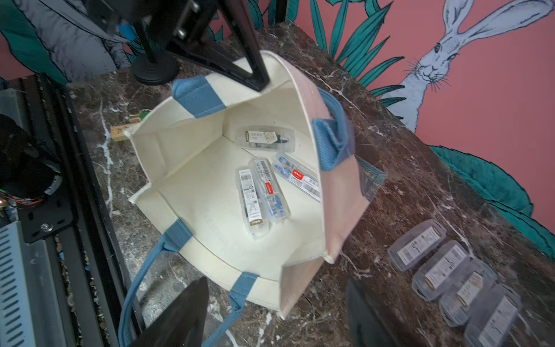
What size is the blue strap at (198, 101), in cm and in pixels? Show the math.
Physical span ≈ 4.4 cm
Opposite edges: (183, 79), (209, 115)
Span in pixels = sqrt((209 - 183)^2 + (115 - 79)^2) = 44 px
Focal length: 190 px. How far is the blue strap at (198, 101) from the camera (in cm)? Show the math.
Distance = focal length * physical span / span in pixels = 190 * 4.4 / 44 = 19.0 cm
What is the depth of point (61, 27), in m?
0.432
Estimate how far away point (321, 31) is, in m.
0.629
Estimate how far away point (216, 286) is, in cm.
32.7
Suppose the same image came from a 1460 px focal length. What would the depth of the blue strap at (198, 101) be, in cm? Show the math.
Distance = focal length * physical span / span in pixels = 1460 * 4.4 / 44 = 146.0 cm
